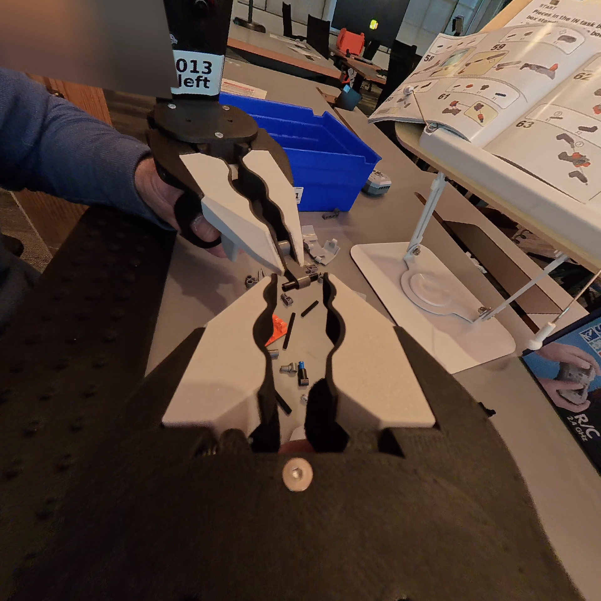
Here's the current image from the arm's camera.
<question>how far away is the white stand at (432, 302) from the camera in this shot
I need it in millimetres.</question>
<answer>Estimated at 345 millimetres.</answer>
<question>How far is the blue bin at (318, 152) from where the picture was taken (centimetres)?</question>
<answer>Somewhere near 35.4 centimetres.</answer>
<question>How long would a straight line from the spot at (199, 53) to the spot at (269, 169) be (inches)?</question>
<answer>Around 3.2 inches, point to point.</answer>
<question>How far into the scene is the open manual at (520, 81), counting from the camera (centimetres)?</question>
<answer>That's 22.9 centimetres.</answer>
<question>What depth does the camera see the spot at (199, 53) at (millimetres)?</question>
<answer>Around 164 millimetres.</answer>
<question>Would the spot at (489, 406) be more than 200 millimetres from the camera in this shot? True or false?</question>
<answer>True.</answer>
